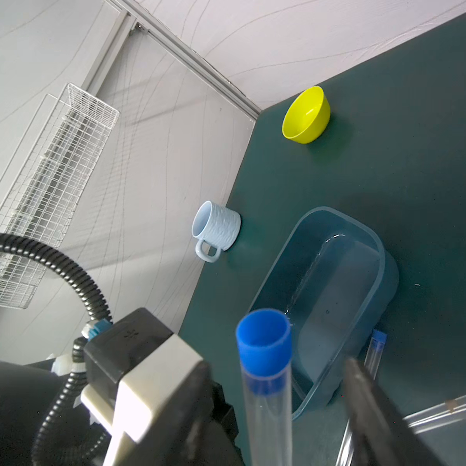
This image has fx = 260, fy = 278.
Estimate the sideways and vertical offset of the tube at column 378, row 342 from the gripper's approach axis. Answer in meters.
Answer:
Move the gripper 0.119m right and 0.164m down.
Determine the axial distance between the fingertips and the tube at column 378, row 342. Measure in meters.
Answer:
The tube at column 378, row 342: 0.161m.
